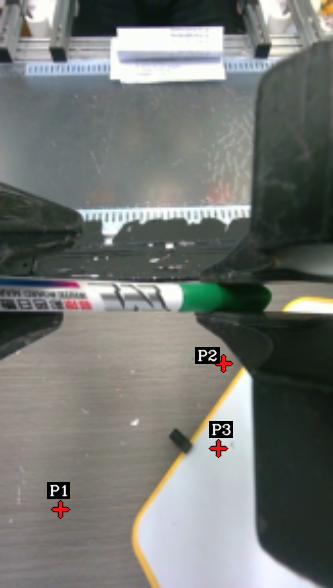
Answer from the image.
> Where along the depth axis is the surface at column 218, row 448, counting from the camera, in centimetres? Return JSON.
{"value_cm": 31.9}
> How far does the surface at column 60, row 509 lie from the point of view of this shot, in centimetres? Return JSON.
{"value_cm": 34.1}
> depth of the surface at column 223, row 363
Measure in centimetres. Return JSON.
{"value_cm": 40.3}
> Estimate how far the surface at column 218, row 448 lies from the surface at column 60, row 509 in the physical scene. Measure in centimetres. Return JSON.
{"value_cm": 19.8}
